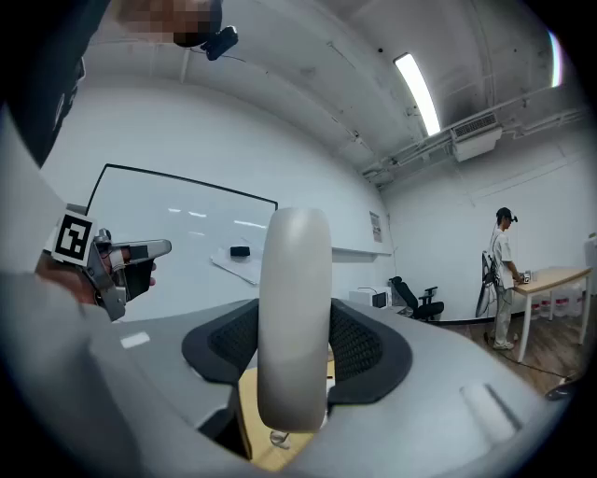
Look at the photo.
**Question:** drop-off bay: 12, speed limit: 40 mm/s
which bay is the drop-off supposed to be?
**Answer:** the drop-off is bay 12.

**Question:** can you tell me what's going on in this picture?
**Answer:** a fisheye view from a gripper shows a pale rounded object up close in a white room, with a whiteboard, an office chair and a person standing at a table on the right.

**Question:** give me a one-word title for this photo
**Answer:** workspace

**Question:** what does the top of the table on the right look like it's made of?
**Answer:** it looks like light-coloured wood.

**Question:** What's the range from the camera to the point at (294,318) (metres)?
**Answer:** 0.08 m

